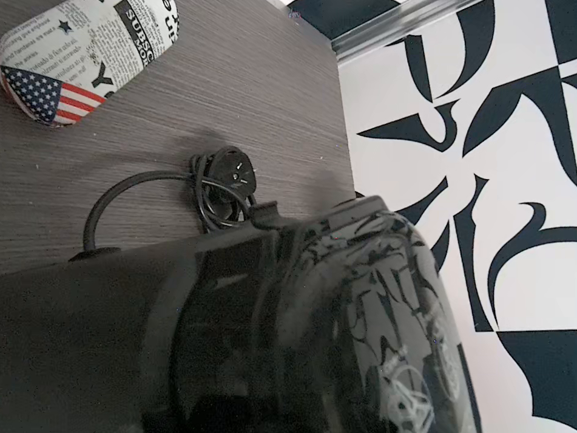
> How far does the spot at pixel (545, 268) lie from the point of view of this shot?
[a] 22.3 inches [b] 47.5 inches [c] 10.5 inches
a
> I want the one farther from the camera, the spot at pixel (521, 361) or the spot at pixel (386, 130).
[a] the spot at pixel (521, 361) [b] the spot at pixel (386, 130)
b
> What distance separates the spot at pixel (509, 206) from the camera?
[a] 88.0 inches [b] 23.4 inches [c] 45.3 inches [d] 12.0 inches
b
